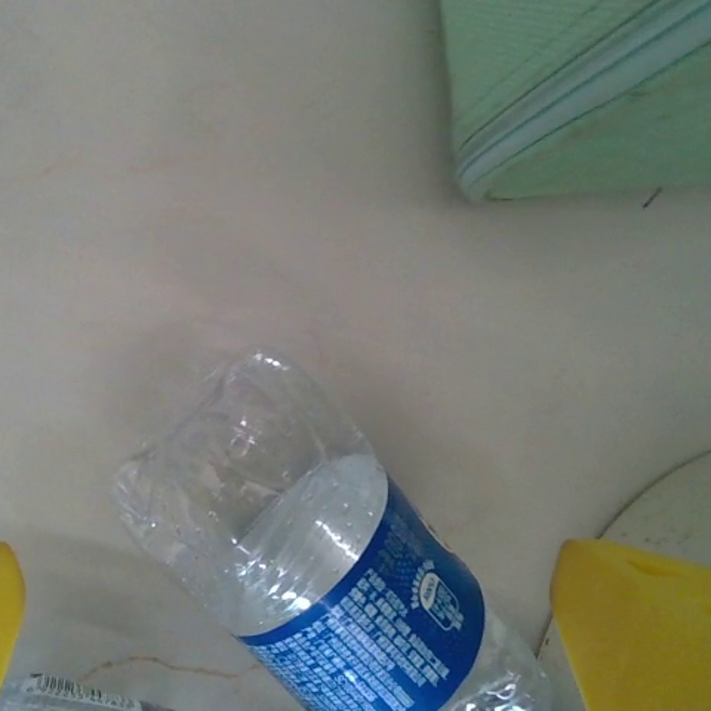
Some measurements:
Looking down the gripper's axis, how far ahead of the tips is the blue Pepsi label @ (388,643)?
0.017 m.
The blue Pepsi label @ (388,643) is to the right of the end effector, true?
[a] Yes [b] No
[a] Yes
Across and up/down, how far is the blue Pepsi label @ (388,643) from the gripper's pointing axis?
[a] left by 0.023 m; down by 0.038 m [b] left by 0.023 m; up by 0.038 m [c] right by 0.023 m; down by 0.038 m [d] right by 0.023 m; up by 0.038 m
[c] right by 0.023 m; down by 0.038 m
